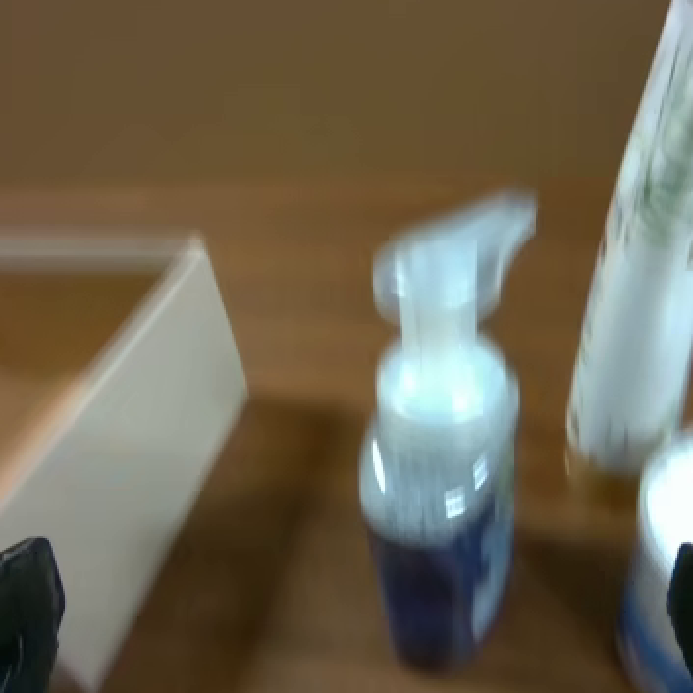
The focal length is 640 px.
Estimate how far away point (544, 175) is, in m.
0.591
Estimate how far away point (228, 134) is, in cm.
62.7
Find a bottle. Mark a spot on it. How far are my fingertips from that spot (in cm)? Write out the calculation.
Where the fingertips would meet: pixel (381, 573), depth: about 9.5 cm
Bottle: pixel (438, 448), depth: about 18.2 cm
Ahead = object depth - fingertip depth = 18.2 - 9.5 = 8.7 cm
Right of the fingertips: about 1.6 cm
Down from the fingertips: about -0.4 cm
Total distance = sqrt(ahead^2 + right^2 + down^2) = sqrt(8.7^2 + 1.6^2 + (-0.4)^2) = 8.9 cm
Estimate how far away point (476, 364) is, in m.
0.183
